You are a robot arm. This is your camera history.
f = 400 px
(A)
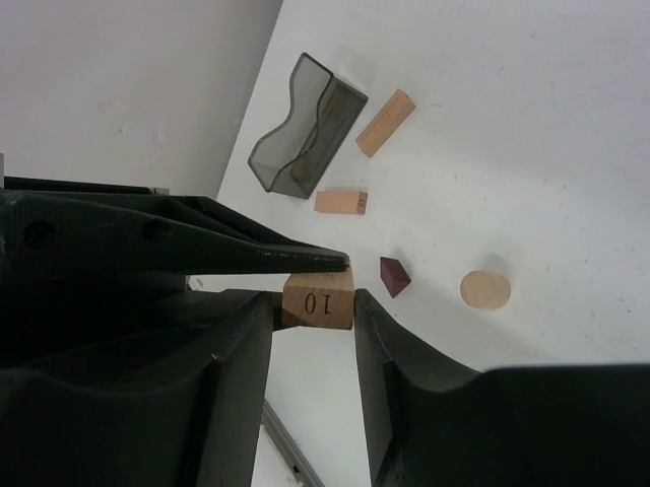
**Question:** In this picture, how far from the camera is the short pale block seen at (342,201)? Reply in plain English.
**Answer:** The short pale block seen at (342,201) has a depth from the camera of 18.4 inches.

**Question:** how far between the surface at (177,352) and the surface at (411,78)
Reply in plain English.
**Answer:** Straight-line distance, the surface at (177,352) to the surface at (411,78): 16.4 inches.

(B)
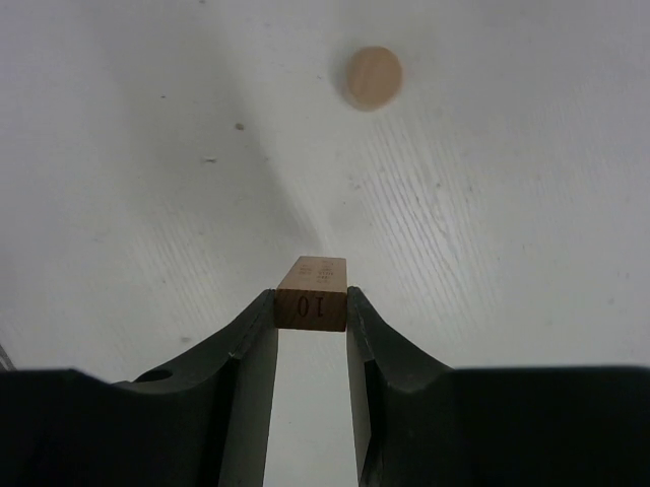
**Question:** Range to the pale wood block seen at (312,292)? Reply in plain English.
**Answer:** From the lens, the pale wood block seen at (312,292) is about 5.2 inches away.

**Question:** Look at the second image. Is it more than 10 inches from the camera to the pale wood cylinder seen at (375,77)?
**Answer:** no

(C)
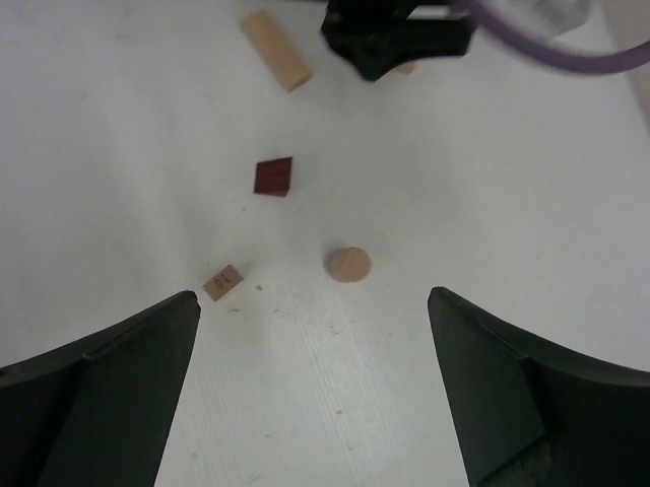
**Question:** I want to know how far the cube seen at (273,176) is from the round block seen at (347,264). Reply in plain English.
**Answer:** The round block seen at (347,264) lies at a distance from the cube seen at (273,176) of about 3.9 inches.

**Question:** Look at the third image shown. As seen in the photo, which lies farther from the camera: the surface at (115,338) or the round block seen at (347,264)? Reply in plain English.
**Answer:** Comparing the surface at (115,338) with the round block seen at (347,264), the object at greater depth is the round block seen at (347,264).

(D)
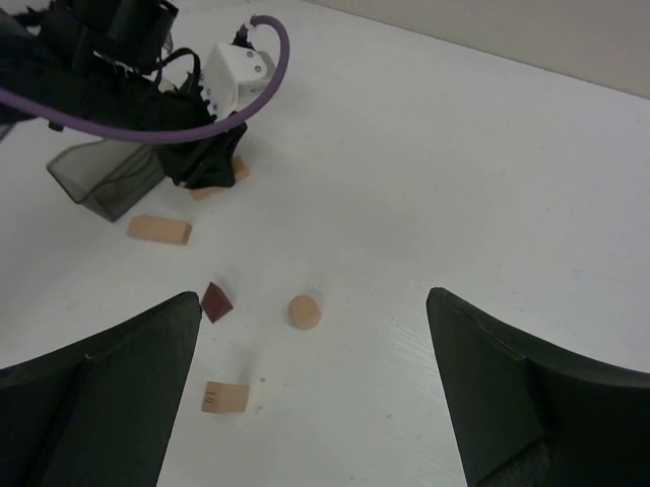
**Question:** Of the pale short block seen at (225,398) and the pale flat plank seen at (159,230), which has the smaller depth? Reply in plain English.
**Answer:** Of the pale short block seen at (225,398) and the pale flat plank seen at (159,230), the shallower in depth is the pale short block.

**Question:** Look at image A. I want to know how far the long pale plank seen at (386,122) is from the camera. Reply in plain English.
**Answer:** The long pale plank seen at (386,122) lies at roughly 17.0 inches from the camera.

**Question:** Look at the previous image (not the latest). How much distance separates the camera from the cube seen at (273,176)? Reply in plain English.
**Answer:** Looking through the camera, the cube seen at (273,176) is about 13.7 inches away.

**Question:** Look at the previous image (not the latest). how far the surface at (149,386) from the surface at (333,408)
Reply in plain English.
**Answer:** The distance of the surface at (149,386) from the surface at (333,408) is about 10.5 inches.

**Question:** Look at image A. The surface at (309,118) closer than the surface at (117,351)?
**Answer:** no

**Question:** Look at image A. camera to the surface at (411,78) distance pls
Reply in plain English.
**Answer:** The camera depth at the surface at (411,78) is 17.0 inches.

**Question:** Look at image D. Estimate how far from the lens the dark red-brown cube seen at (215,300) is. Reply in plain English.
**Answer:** Along the camera's viewing axis, the dark red-brown cube seen at (215,300) is 16.8 inches out.

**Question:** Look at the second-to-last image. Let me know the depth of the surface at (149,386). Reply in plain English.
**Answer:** Seen from the camera, the surface at (149,386) lies at a depth of 4.3 inches.

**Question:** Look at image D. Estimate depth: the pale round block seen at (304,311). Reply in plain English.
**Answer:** The pale round block seen at (304,311) is at a depth of 15.7 inches.

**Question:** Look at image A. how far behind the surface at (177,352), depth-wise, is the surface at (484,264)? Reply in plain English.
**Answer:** Relative to the camera, the surface at (484,264) is deeper than the surface at (177,352) by 9.9 inches.

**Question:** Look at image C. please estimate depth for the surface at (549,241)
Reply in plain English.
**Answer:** By my estimate, the surface at (549,241) is 16.4 inches from the camera.

